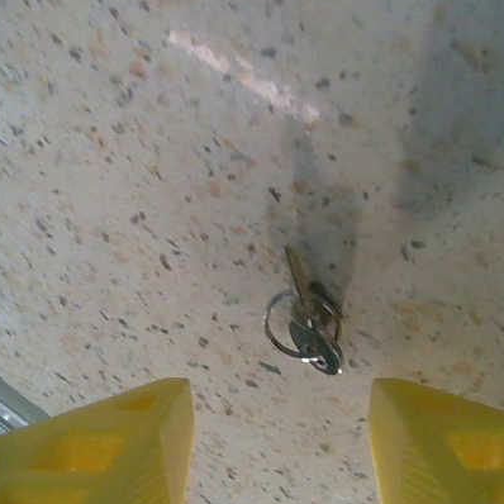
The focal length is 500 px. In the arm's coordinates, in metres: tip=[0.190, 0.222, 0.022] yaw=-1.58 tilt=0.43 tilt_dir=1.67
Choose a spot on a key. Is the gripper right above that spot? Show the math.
Key: at (303, 317)
Going straight down, the gripper lands at: (305, 356)
Error right in the picture ≈ -0.001 m
Error up in the picture ≈ 0.010 m
Picture right, in the arm's axes = (cos(yaw), sin(yaw)) = (cos(-1.58), sin(-1.58)) = (-0.009, -1.000)
Picture up, in the arm's axes = (-sin(yaw), cos(yaw)) = (1.000, -0.009)
Move = error right × picture right + error up × picture up = -0.001 × (-0.009, -1.000) + 0.010 × (1.000, -0.009) = (0.010, 0.001) m
Goal = tip + move = (0.190, 0.222) + (0.010, 0.001) = (0.200, 0.223) m
Length of the move = √(0.010² + 0.001²) = 0.010 m
Lined up (within 0.02 m)? 0.010 < 0.02, so yes
